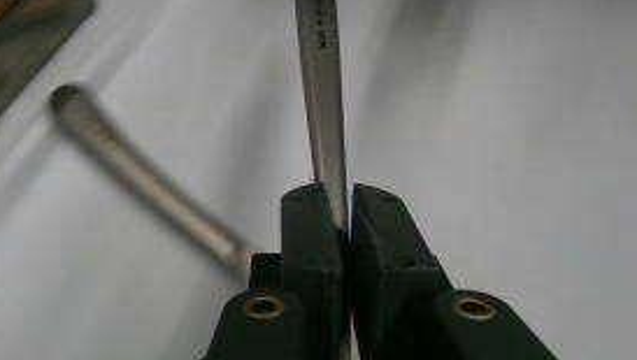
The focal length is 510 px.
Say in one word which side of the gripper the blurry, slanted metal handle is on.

Left

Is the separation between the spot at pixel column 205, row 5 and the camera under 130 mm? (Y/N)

N

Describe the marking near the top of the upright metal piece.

Small dark lettering

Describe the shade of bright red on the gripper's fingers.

They're nearly black, not red.

